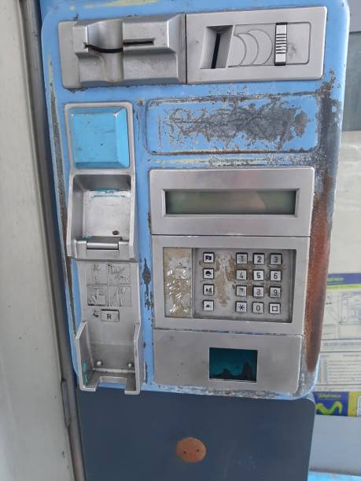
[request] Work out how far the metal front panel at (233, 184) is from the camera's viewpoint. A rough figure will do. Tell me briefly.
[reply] I'd estimate 700 millimetres.
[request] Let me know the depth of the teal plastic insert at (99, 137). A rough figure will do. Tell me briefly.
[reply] It's about 692 millimetres away.
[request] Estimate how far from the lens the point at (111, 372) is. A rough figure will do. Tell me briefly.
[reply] It's 792 millimetres away.
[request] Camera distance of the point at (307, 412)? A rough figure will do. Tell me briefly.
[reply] 778 millimetres from the camera.
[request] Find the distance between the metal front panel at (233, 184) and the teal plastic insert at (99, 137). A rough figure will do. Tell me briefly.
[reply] About 180 millimetres, straight-line.
